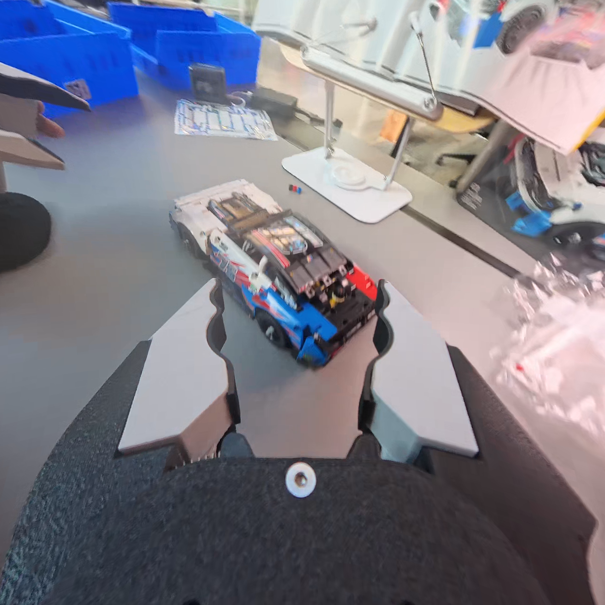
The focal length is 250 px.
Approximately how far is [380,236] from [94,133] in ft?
1.719

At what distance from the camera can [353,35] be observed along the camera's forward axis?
0.324 metres

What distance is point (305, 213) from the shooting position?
1.344 feet

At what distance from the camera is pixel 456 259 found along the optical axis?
40.5 cm

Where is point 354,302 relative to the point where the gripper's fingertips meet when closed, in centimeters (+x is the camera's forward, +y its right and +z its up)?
(9.6, 5.1, -1.5)

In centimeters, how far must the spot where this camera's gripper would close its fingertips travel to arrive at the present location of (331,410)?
14.5

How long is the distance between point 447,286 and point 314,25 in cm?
39.7

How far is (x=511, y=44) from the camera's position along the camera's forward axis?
0.257 m

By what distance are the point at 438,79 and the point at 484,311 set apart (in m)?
0.288

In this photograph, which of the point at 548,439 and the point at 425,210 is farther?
the point at 425,210

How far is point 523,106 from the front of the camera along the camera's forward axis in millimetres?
291

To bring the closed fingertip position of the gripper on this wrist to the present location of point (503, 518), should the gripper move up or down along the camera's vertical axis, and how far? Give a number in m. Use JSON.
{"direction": "down", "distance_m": 0.055}

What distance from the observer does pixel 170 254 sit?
1.031 feet

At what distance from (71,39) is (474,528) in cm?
72.2

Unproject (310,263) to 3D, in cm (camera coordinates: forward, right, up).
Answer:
(24.7, 0.8, 3.7)

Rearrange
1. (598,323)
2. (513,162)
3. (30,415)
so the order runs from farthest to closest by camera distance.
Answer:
(513,162), (598,323), (30,415)

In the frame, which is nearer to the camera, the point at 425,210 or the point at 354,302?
the point at 354,302

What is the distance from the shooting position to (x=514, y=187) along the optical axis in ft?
1.400

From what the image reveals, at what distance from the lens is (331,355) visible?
22.1 centimetres

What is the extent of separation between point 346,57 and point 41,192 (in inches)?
17.53

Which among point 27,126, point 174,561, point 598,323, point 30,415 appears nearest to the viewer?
point 174,561

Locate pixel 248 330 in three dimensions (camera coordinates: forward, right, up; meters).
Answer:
(0.271, -0.058, -0.030)

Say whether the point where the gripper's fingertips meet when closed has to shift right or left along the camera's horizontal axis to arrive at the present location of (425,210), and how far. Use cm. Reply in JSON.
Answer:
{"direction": "right", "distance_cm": 23.0}

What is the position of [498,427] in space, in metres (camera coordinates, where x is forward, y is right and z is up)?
(0.063, 0.049, -0.031)

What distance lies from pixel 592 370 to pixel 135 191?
613 millimetres

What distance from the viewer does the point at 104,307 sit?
0.260 metres

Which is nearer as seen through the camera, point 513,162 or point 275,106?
point 513,162
